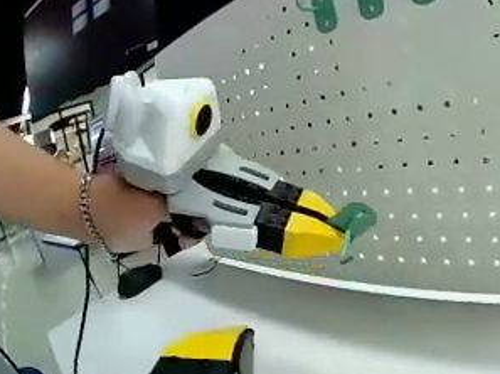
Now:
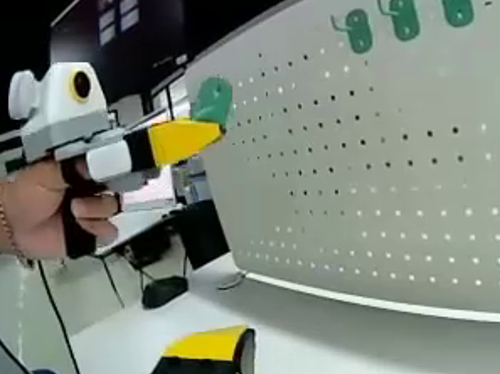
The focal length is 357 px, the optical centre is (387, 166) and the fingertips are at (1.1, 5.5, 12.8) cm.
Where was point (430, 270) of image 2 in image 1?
[398, 250]
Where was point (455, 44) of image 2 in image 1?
[421, 22]
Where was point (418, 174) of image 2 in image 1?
[388, 152]
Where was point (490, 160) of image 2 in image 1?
[460, 137]
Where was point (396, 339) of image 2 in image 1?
[369, 321]
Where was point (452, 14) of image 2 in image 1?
out of view
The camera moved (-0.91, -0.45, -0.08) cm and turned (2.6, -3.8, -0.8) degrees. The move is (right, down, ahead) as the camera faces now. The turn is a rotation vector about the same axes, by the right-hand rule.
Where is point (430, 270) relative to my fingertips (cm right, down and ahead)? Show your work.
Match in image 1: (398, 250)
Lens distortion: small
Without the rotation = (398, 250) rotated by (-2.6, 3.8, 0.8) degrees = (421, 268)
Disparity in x = 421 - 430 = -9 px, too small to triangulate
Estimated depth ≈ 36.8 cm
Right of the camera ≈ 4.5 cm
Down from the camera ≈ 11.1 cm
From the fingertips = (right, down, depth) - fingertips = (4.5, 11.1, 36.8) - (1.1, 5.5, 12.8) = (3.4, 5.6, 24.0) cm
Between the fingers? no
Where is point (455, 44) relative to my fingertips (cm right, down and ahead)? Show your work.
Match in image 1: (421, 22)
Lens distortion: too large to triangulate
Estimated depth ≈ 29.0 cm
Right of the camera ≈ 5.8 cm
Down from the camera ≈ -10.4 cm
From the fingertips = (right, down, depth) - fingertips = (5.8, -10.4, 29.0) - (1.1, 5.5, 12.8) = (4.7, -15.9, 16.2) cm
Between the fingers? no
